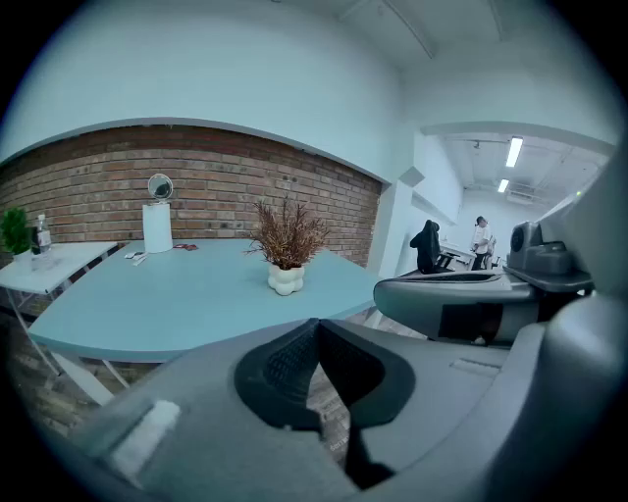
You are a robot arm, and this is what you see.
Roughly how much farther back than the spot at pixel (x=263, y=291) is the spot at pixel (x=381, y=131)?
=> That's about 71.6 cm.
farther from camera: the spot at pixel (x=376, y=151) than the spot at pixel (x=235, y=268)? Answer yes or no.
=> Yes.
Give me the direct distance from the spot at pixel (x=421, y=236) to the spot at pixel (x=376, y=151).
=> Roughly 142.4 cm in a straight line.
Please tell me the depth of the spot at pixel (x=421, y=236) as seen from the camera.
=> I'd say 187.8 cm.
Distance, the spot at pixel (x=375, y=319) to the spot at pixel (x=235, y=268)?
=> Looks like 61.1 cm.
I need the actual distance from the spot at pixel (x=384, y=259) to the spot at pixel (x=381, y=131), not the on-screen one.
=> Straight line: 129.8 cm.
